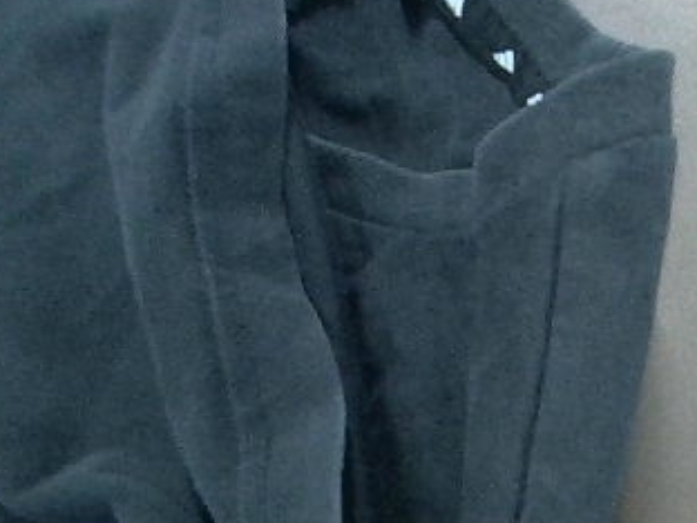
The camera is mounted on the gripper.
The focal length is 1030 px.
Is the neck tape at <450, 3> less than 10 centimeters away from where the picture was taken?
no
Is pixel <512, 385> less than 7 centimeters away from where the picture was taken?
no
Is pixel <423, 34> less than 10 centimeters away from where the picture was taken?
no
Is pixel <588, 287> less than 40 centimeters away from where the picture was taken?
yes
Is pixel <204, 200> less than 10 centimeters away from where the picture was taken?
no
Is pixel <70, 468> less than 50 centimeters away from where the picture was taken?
yes
